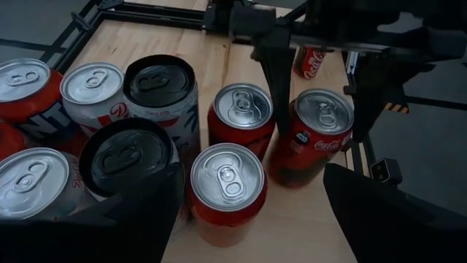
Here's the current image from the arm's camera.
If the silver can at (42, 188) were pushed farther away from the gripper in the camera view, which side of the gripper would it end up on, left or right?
left
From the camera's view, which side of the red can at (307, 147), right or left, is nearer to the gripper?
left
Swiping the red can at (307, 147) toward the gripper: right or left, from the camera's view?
left
